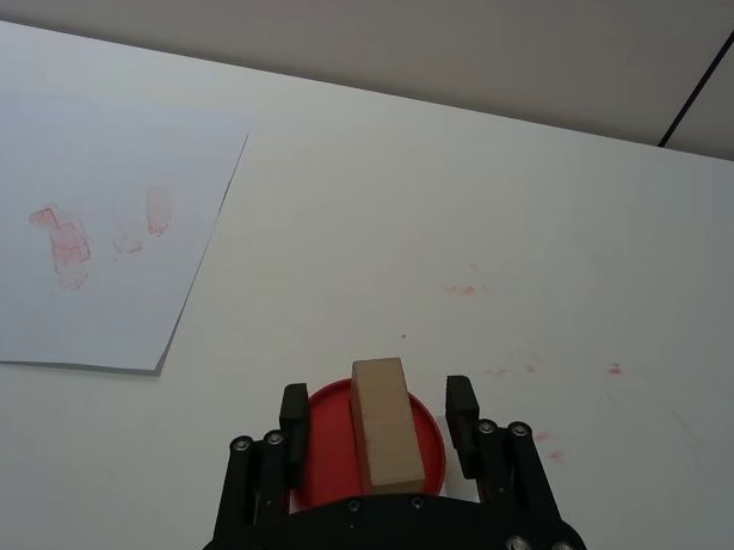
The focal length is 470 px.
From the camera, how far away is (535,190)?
1.021 feet

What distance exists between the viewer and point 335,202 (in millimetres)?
287

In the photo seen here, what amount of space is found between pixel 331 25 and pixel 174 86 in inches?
4.85

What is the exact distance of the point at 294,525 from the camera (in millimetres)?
105

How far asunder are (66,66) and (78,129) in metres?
0.08

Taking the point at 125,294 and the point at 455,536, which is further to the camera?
the point at 125,294

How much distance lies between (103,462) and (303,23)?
0.31 m

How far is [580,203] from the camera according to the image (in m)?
0.31

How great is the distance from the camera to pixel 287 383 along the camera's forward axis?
0.693 feet

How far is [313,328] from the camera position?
0.756 ft

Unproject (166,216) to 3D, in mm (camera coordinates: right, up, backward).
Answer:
(-115, 33, -267)

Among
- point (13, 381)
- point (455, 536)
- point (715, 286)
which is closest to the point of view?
point (455, 536)

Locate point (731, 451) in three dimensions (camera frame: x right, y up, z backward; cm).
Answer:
(16.4, -8.0, -21.1)

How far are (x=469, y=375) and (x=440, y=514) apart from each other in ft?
0.40

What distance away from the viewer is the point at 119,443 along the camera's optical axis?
0.614 ft

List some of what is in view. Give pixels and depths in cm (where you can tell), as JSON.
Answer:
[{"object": "flat round red disc", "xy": [325, 442], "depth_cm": 18.3}, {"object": "small light-tan wooden block stamp", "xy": [384, 424]}]

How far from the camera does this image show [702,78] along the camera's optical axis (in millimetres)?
331
